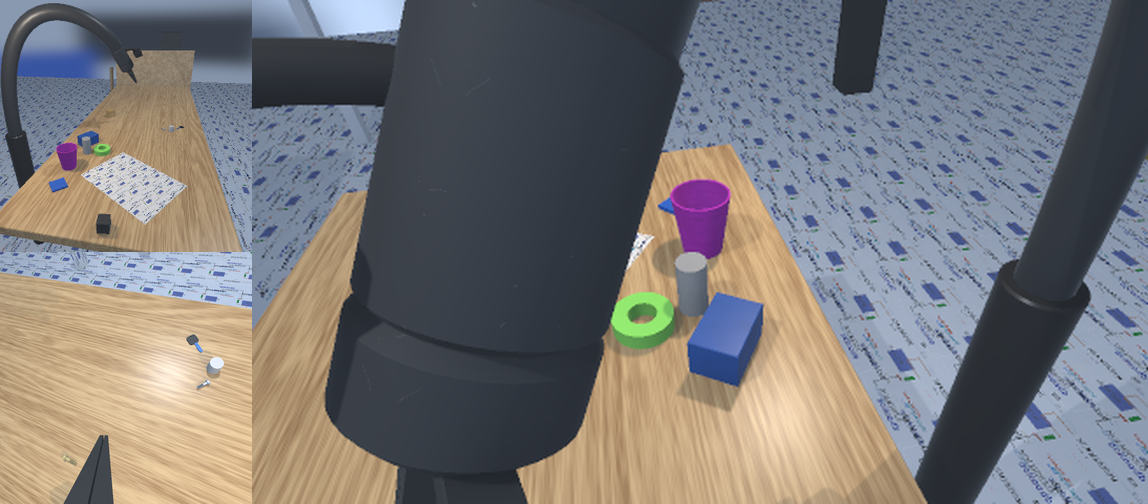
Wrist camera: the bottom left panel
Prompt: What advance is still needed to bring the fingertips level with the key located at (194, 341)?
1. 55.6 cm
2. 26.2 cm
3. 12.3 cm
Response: 2

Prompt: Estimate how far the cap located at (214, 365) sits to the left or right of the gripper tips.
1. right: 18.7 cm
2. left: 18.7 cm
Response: 1

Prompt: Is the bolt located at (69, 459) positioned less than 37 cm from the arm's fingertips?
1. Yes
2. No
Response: 1

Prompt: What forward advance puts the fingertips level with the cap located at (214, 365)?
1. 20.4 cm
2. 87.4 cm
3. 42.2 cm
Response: 1

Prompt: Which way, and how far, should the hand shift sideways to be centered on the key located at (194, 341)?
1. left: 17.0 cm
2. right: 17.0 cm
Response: 2

